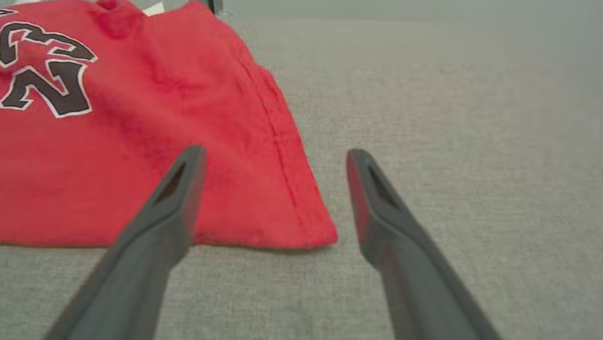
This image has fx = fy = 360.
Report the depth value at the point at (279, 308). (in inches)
6.6 inches.
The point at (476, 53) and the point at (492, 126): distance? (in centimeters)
11.8 centimeters.
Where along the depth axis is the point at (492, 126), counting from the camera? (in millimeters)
268 millimeters.
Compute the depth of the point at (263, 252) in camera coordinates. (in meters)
0.183 meters.
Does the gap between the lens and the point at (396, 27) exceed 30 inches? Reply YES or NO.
NO.
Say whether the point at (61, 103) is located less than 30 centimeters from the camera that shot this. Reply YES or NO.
YES.
